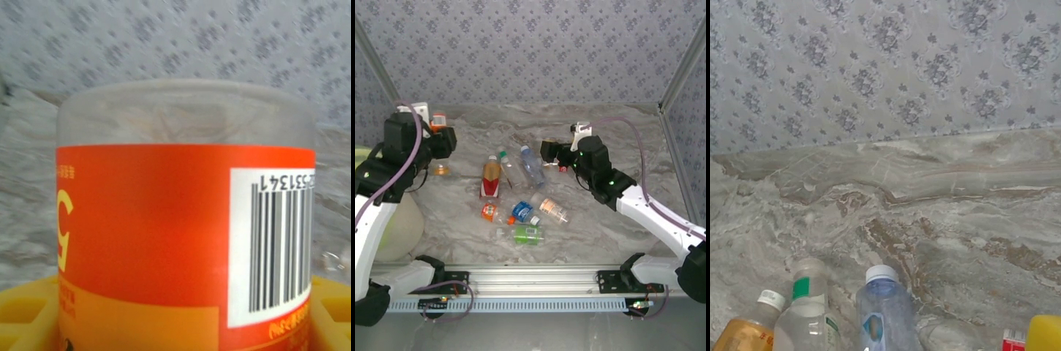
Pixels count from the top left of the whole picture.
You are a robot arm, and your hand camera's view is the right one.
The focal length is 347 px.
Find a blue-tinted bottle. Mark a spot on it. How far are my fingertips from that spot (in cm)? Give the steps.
Where the fingertips would meet: pixel (856, 335), depth: about 9.3 cm
Blue-tinted bottle: pixel (887, 336), depth: about 34.2 cm
Ahead = object depth - fingertip depth = 34.2 - 9.3 = 24.9 cm
Right of the fingertips: about 3.3 cm
Down from the fingertips: about 9.5 cm
Straight-line distance = sqrt(ahead^2 + right^2 + down^2) = sqrt(24.9^2 + 3.3^2 + 9.5^2) = 26.9 cm
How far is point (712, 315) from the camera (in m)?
0.464
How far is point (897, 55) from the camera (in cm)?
48.5
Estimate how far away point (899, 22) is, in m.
0.449
